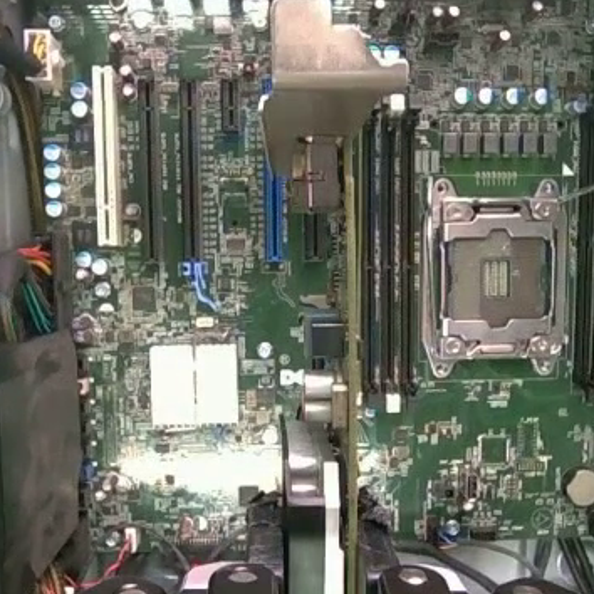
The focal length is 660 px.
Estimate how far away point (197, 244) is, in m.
0.34
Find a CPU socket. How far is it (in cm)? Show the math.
Pixel: (495, 252)
Endpoints: (495, 198), (495, 358)
Span in the image = 358 - 198 = 160 px
Physical span ~ 8.3 cm
Depth = focal length * physical span / span in the image = 660 * 8.3 / 160 = 34.2 cm
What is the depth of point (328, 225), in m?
0.34
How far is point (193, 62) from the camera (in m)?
0.33
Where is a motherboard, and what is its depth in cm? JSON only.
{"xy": [507, 331], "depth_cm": 34.5}
